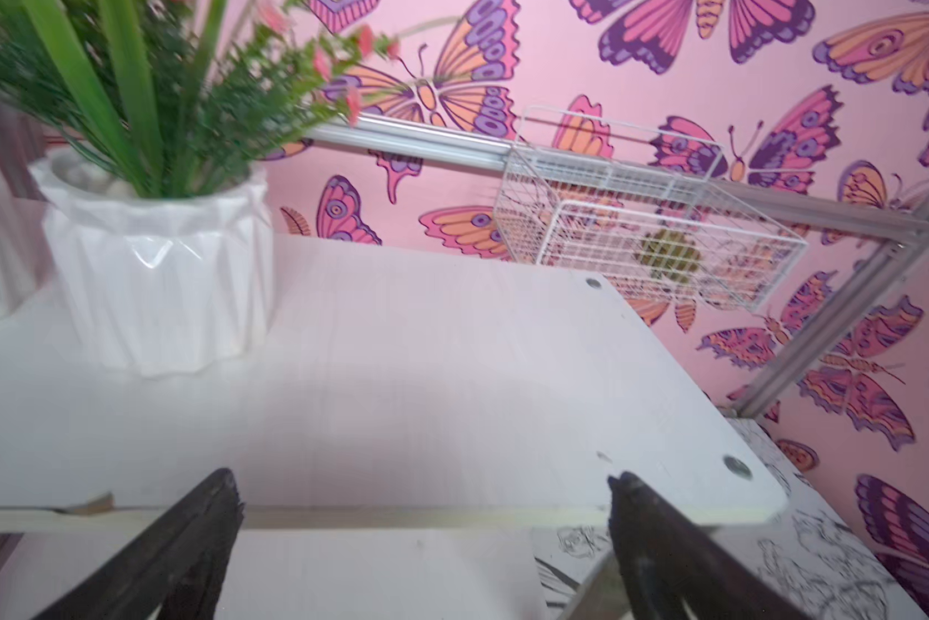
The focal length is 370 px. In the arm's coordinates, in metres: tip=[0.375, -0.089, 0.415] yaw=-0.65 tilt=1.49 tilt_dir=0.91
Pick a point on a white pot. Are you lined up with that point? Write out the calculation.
White pot: pixel (163, 268)
Where the gripper would land, going straight down: (392, 597)
Error right in the picture ~ -0.108 m
Error up in the picture ~ 0.078 m
Picture right, in the arm's axes = (cos(yaw), sin(yaw)) = (cos(-0.65), sin(-0.65)) = (0.796, -0.605)
Picture up, in the arm's axes = (-sin(yaw), cos(yaw)) = (0.605, 0.796)
Move = error right * picture right + error up * picture up = -0.108 * (0.796, -0.605) + 0.078 * (0.605, 0.796) = (-0.039, 0.127) m
Target = tip + move = (0.375, -0.089) + (-0.039, 0.127) = (0.336, 0.038) m
Length of the move = sqrt((-0.039)**2 + 0.127**2) = 0.133 m
Lined up (within 0.02 m)? 0.133 >= 0.02, so no
